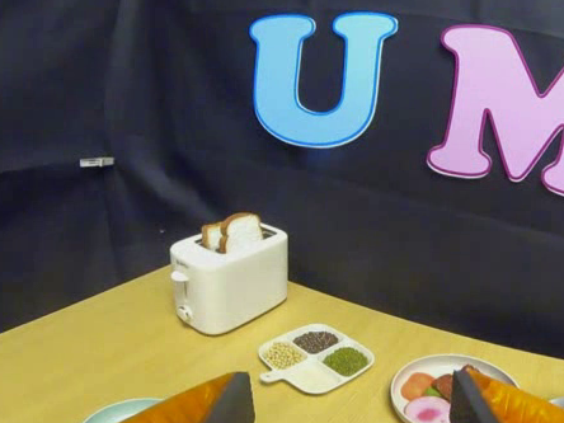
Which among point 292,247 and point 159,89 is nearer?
point 292,247

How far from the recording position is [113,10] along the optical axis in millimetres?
1020

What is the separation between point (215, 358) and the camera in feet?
2.168

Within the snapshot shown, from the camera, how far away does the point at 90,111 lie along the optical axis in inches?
42.38

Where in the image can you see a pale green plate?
(114, 413)

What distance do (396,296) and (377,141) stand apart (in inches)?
14.20

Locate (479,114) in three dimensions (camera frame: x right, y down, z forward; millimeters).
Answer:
(327, -191, 628)

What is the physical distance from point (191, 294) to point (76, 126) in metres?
0.704

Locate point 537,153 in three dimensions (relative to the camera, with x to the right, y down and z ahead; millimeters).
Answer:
(416, -115, 587)

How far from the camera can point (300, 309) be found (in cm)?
84.5

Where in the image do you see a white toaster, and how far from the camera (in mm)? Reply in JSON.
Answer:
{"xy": [228, 277], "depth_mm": 700}

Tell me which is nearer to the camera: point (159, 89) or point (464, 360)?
point (464, 360)

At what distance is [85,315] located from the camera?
30.23 inches

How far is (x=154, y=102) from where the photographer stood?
108.1 cm

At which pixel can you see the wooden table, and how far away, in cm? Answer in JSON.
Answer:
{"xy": [69, 366], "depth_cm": 59.7}

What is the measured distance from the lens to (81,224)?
1.140 meters

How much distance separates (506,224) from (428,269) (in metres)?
0.185

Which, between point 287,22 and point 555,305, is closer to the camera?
point 555,305

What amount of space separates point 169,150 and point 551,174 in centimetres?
90.4

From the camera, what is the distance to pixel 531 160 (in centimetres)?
59.6
